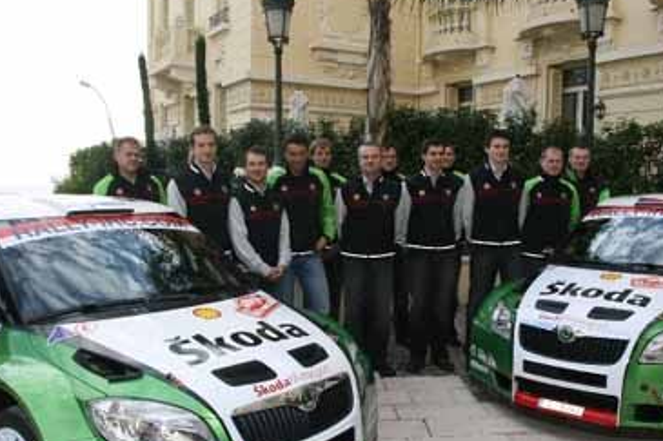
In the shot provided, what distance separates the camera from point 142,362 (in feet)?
10.4

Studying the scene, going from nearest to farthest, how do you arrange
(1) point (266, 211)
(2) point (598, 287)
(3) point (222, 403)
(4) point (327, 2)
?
(3) point (222, 403) → (2) point (598, 287) → (1) point (266, 211) → (4) point (327, 2)

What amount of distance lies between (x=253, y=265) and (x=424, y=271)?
1480 millimetres

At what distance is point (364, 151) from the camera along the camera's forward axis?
5.90 meters

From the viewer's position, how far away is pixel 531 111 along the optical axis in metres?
12.1

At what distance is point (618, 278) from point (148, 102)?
81.6ft

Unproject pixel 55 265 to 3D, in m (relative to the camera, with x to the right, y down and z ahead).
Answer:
(-1.40, 0.23, 3.78)

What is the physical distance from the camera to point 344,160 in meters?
12.1

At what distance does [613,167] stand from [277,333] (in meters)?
8.20

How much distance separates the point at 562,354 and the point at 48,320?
301cm

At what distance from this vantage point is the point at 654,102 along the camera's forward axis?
544 inches

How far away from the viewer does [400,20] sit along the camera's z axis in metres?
21.1

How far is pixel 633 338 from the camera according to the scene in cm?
430

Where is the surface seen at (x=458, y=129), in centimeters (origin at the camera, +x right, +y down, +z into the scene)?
(205, -146, 1175)

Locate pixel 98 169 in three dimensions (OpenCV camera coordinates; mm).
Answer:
(-8508, -1851, 27272)

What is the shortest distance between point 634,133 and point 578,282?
19.8 feet

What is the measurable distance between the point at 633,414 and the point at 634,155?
683 centimetres

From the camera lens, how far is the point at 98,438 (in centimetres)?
288

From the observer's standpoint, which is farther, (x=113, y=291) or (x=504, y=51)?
(x=504, y=51)

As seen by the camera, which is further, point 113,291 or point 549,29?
point 549,29

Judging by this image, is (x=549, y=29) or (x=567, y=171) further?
(x=549, y=29)

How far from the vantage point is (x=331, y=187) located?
654 cm

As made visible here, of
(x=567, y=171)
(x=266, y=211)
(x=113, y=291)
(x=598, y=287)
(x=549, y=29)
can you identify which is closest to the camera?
(x=113, y=291)
